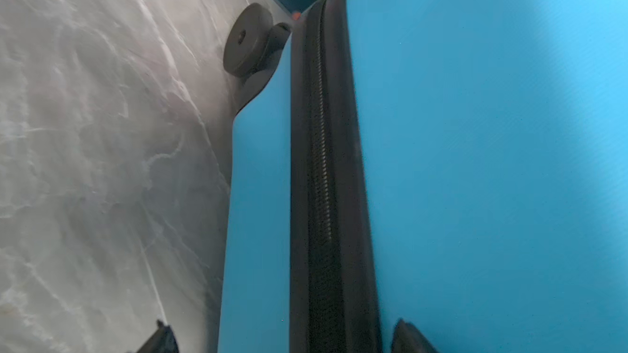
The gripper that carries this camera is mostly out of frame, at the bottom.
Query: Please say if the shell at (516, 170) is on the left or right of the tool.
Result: right
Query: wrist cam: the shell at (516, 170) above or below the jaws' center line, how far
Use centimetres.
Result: up 4.6
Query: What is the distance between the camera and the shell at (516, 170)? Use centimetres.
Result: 8.8
